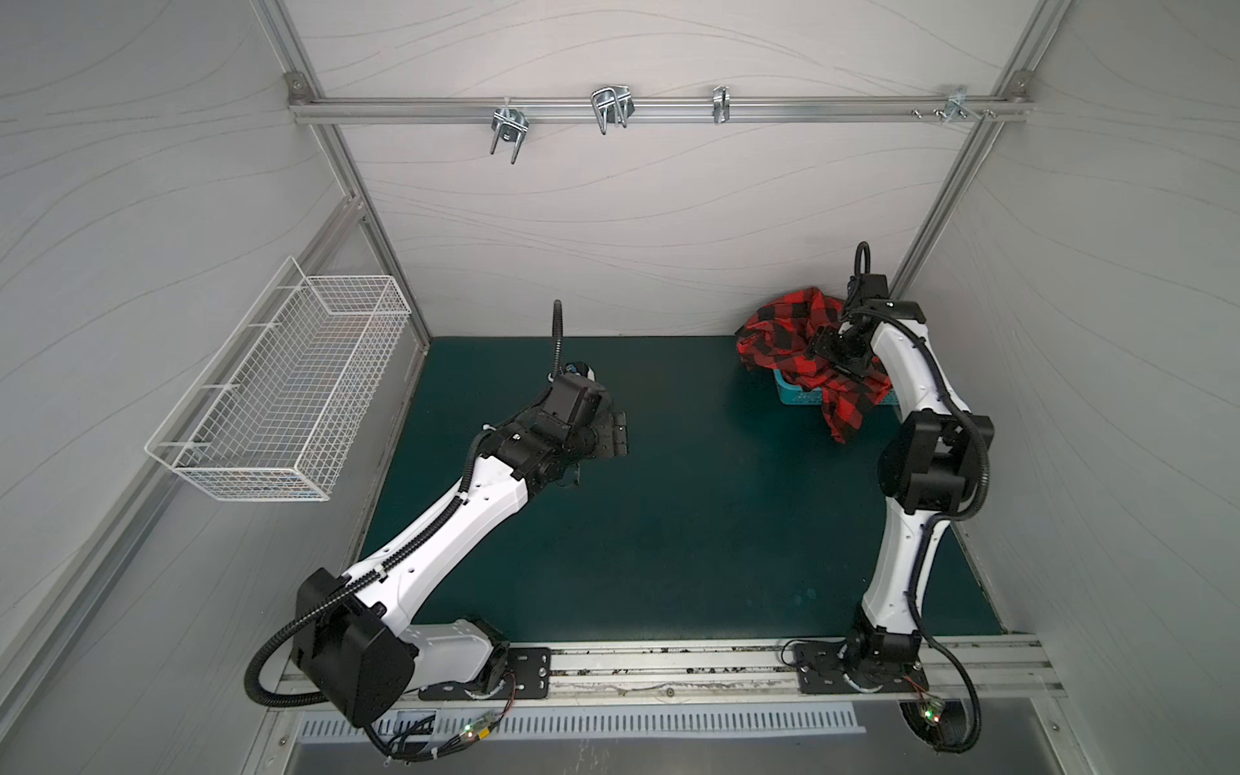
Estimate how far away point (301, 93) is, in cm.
78.9
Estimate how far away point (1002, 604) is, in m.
0.871
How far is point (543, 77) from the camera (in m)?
0.797
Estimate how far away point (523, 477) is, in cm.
51.4
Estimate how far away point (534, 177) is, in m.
0.936
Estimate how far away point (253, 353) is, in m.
0.668
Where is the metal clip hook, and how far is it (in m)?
(721, 110), 0.803 m
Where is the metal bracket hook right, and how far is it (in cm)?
(958, 103), 78.7 cm
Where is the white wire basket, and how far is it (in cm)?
(258, 415), 67.5 cm
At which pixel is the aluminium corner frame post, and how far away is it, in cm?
(299, 84), 78.6 cm
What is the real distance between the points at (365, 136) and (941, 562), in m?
1.169
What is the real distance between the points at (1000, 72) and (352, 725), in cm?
128.1
